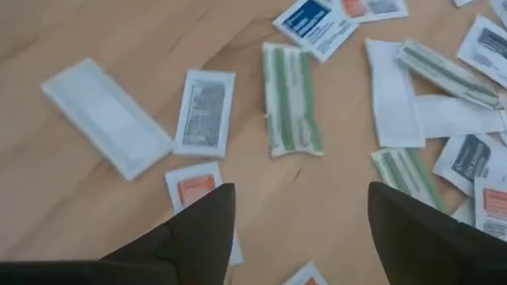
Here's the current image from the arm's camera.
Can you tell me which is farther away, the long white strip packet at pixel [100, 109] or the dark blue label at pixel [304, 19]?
dark blue label
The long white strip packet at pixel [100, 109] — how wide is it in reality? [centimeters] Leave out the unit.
3.5
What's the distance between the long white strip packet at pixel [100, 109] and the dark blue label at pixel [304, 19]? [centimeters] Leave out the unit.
15.9
